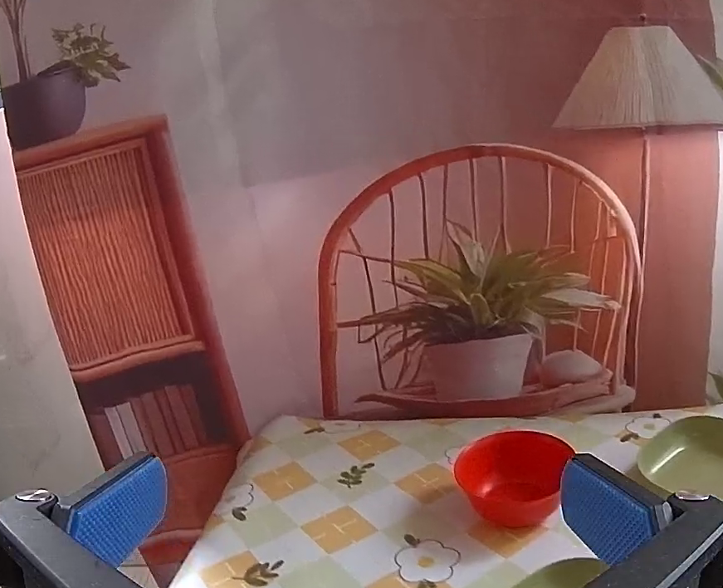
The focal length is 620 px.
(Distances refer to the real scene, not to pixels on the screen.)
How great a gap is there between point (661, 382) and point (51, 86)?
86.9 cm

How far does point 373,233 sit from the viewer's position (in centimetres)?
71.0

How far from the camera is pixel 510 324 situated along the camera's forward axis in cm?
76.6

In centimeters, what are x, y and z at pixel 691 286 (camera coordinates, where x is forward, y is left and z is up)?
(73.4, -43.3, 1.3)

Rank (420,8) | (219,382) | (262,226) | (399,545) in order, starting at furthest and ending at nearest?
(219,382), (262,226), (420,8), (399,545)

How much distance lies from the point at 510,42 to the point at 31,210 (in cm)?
59.0

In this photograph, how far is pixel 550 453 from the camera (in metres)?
0.57

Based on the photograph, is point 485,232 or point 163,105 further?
point 485,232

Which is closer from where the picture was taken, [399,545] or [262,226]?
[399,545]

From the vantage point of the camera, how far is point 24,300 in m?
1.05

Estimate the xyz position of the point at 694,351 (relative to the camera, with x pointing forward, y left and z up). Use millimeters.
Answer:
(764, -457, -77)

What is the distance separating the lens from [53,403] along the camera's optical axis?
111.2 centimetres

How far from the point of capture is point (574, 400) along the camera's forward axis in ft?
2.60

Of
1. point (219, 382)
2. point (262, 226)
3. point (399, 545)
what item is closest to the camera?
point (399, 545)

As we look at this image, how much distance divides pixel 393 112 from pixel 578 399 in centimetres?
44.5

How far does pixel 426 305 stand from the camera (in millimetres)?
754

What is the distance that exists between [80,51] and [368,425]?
1.843ft

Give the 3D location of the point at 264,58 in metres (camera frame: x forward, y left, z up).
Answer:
(0.631, 0.104, 0.254)

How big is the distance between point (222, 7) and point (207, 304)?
35.2 cm

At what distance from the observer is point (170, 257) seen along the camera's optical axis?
28.11 inches

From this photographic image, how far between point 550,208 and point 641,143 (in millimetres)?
138

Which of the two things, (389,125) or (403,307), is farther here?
(403,307)

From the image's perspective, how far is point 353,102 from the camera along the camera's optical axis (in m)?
0.65
